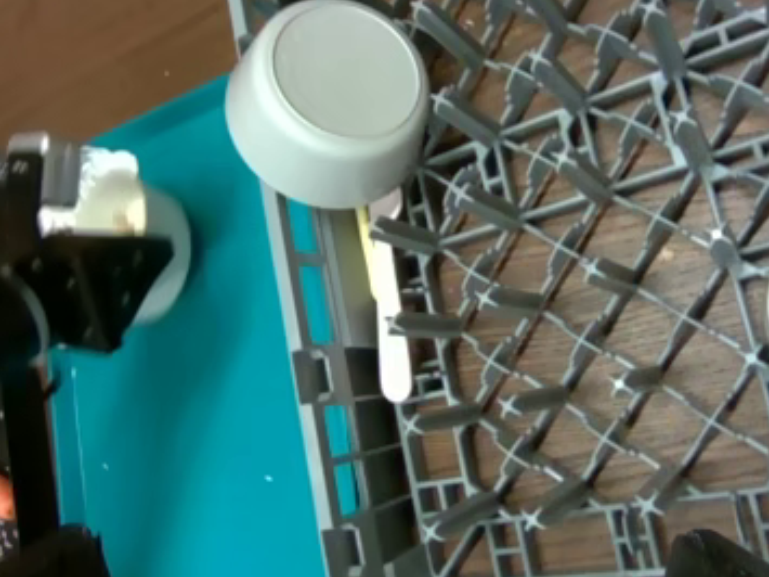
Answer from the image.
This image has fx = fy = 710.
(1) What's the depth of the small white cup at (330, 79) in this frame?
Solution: Close to 37.0 centimetres.
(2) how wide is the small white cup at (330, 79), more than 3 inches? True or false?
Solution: True
